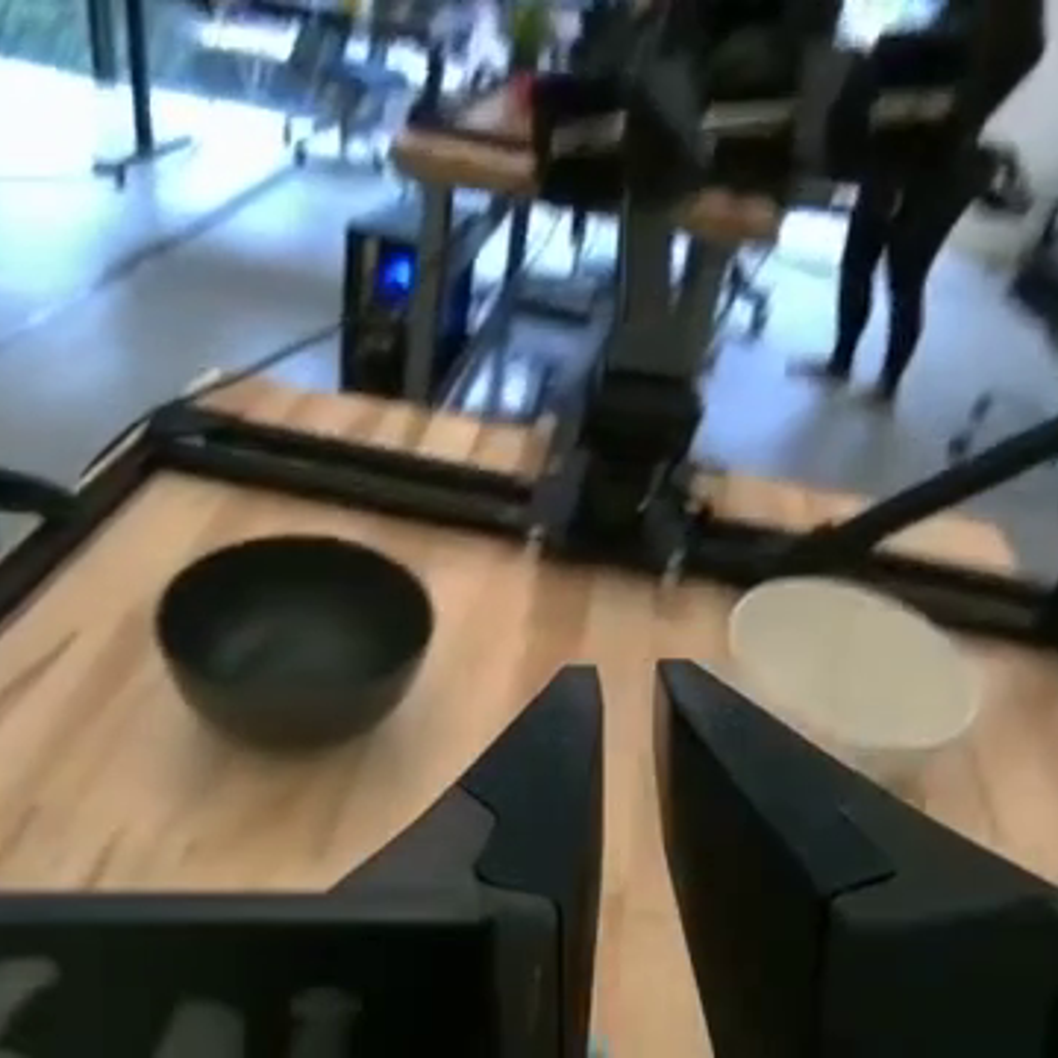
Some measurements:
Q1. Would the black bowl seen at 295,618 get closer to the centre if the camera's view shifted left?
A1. yes

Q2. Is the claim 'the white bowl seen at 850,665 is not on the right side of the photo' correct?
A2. no

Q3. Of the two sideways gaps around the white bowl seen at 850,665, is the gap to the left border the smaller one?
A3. no

